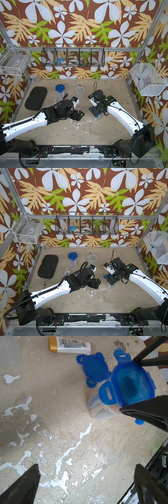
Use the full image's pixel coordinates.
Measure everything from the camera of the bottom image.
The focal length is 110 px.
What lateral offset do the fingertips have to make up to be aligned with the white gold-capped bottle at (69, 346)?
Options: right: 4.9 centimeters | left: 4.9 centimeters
left: 4.9 centimeters
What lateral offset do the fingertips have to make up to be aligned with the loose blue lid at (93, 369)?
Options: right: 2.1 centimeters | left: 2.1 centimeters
right: 2.1 centimeters
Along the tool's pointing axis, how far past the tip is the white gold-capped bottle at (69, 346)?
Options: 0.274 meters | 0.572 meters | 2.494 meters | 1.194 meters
0.274 meters
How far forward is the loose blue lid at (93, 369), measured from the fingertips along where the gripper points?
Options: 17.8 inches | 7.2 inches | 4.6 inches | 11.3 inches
11.3 inches
